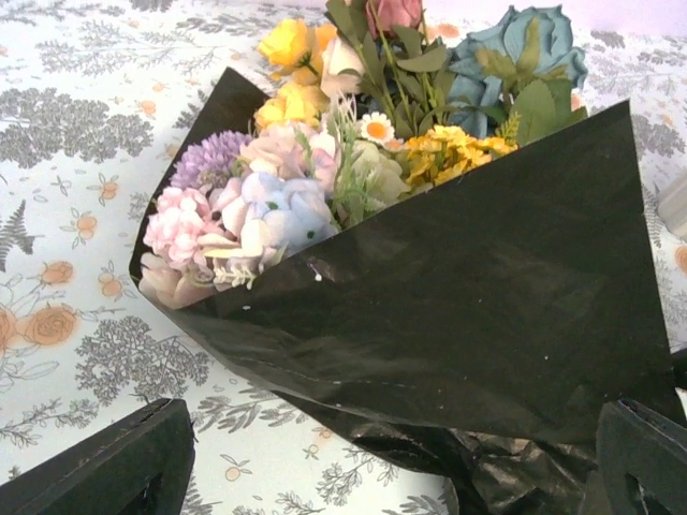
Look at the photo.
> In the approach direction, what's the distance between the fingertips and the green leaf seen at x=428, y=61 (cm)? A rough figure will do. Write numbers in words.
twenty-eight centimetres
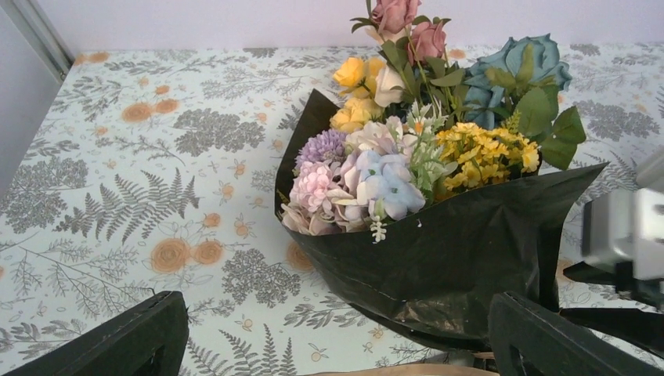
> In the approach direction, what's the distance between the fingertips and the green leaf seen at x=568, y=127 (cm)? A rough figure will do. Write numbers in words.
twenty-four centimetres
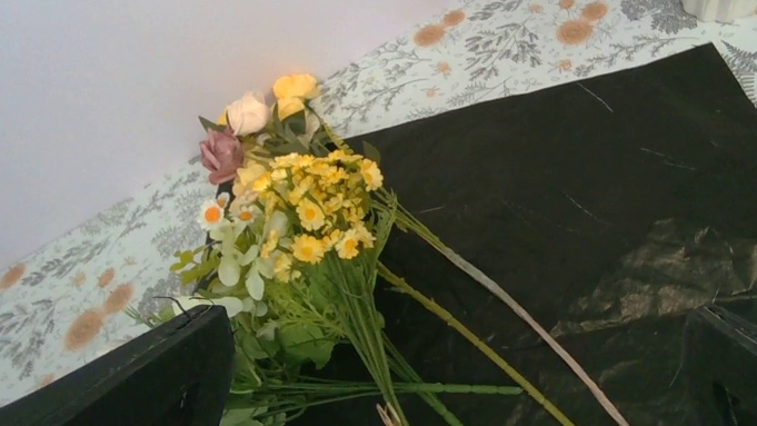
> In the approach direction, what's the distance between the fingertips and the black sheet seen at x=616, y=187 (cm)? A rough figure will do. Write numbers in words.
thirty centimetres
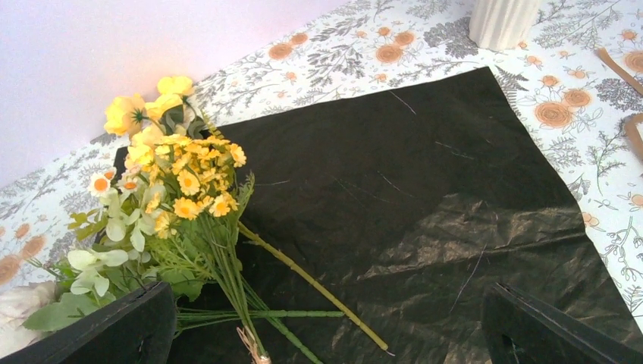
> In the approach direction, what's the distance between the fingertips and the black sheet seen at x=409, y=185 (cm)? A rough figure will do. Write numbers in words.
twenty-seven centimetres
